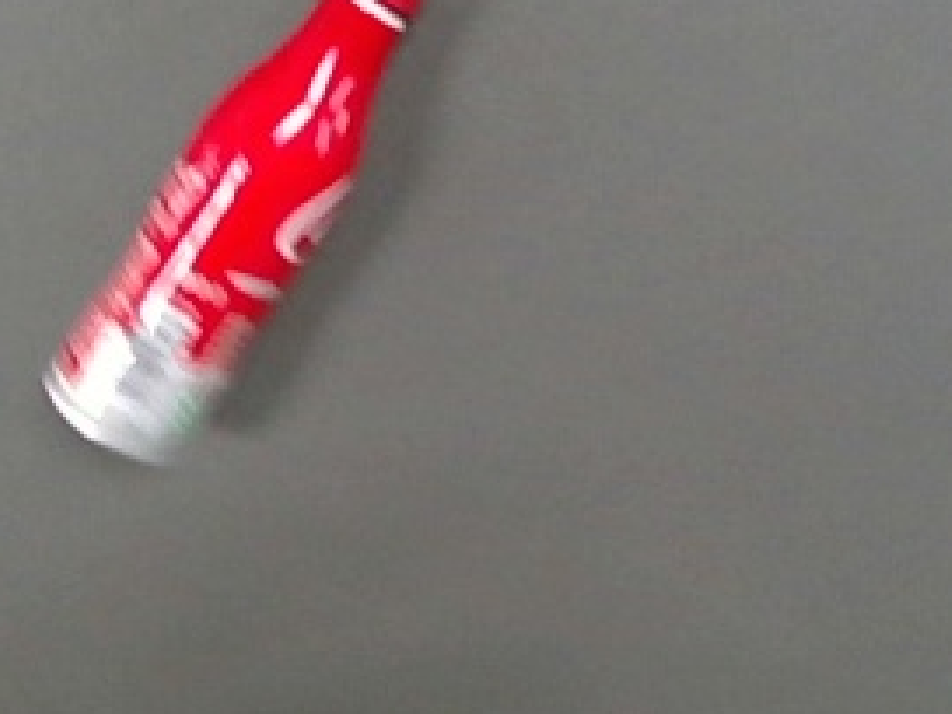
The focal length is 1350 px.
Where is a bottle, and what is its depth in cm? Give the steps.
Position in the image: (257, 190)
Endpoints: (182, 151), (317, 239)
Size in the image = √((317 − 182)² + (239 − 151)²) = 161 px
Physical size ≈ 5.0 cm
Depth = focal length × physical size / size in the image = 1350 × 5.0 / 161 = 41.9 cm
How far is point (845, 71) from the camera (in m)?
0.46
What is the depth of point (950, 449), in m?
0.49
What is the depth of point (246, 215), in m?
0.42
